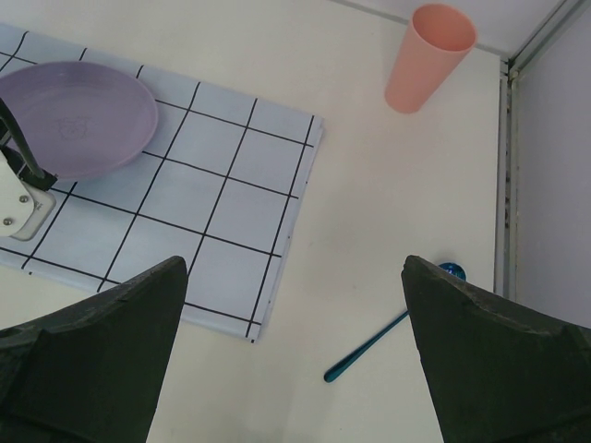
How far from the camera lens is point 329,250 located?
0.443 meters

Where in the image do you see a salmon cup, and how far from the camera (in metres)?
[429,55], 0.437 metres

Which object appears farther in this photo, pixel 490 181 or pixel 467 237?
pixel 490 181

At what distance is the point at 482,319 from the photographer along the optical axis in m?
0.086

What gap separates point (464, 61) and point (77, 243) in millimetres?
651

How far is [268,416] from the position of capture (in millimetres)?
363

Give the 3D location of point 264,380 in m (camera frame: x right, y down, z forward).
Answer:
(-0.035, 0.166, 0.375)

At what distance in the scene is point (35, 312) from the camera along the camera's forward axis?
0.368 meters

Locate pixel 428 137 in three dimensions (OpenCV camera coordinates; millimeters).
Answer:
(195, -126, 537)

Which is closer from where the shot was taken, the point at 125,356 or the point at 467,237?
the point at 125,356

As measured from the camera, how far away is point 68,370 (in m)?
0.072

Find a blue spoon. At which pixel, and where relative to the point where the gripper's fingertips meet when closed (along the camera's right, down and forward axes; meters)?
(349, 360), offset (0.058, 0.135, 0.244)

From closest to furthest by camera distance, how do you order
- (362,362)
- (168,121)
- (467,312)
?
(467,312) < (362,362) < (168,121)

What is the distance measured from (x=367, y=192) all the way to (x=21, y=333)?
440 millimetres

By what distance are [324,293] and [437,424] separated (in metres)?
0.184

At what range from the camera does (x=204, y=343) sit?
38.0 cm

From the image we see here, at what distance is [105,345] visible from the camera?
85mm

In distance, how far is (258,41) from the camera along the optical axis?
558 mm

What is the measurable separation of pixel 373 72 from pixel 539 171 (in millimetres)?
293
